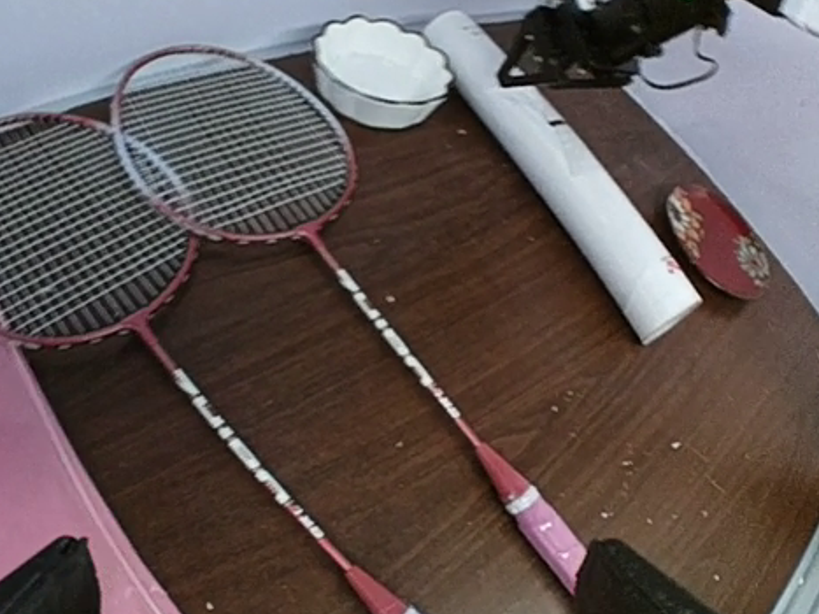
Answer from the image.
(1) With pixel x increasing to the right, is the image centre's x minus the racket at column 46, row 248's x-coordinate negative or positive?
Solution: positive
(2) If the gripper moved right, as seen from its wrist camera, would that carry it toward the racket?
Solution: no
